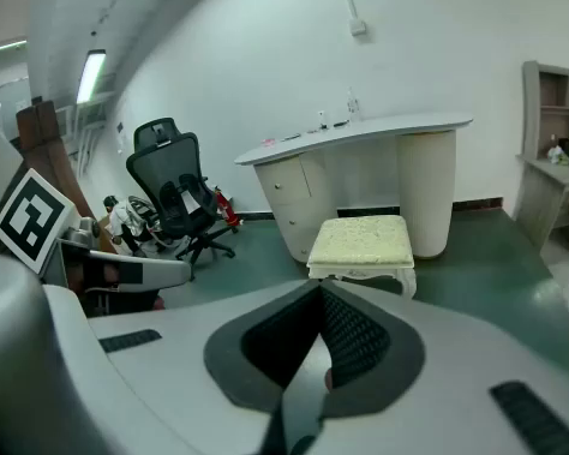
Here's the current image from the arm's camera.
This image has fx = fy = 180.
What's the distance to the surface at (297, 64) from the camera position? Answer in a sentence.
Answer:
The camera sees the surface at (297, 64) at a depth of 84.3 centimeters.
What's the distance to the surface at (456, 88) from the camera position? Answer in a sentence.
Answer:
The camera sees the surface at (456, 88) at a depth of 51.6 centimeters.
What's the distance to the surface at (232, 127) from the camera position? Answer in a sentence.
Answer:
The camera sees the surface at (232, 127) at a depth of 131.7 centimeters.
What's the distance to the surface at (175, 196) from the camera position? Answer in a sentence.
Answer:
The camera sees the surface at (175, 196) at a depth of 121.6 centimeters.
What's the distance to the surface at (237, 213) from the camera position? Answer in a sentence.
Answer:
The camera sees the surface at (237, 213) at a depth of 189.0 centimeters.
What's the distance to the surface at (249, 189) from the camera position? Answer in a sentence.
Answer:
The camera sees the surface at (249, 189) at a depth of 161.9 centimeters.
